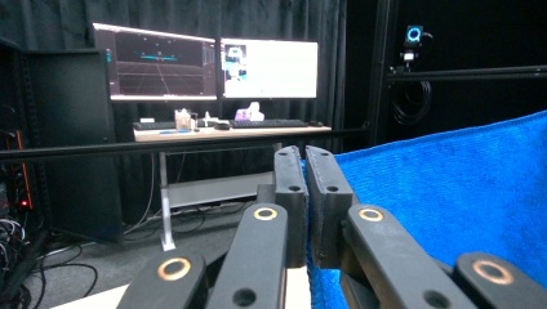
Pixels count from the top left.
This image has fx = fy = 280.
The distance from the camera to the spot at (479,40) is 4 ft.
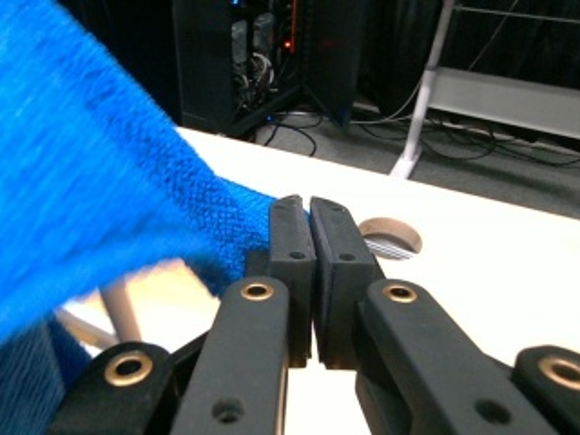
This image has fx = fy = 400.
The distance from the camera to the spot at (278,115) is 6 ft.
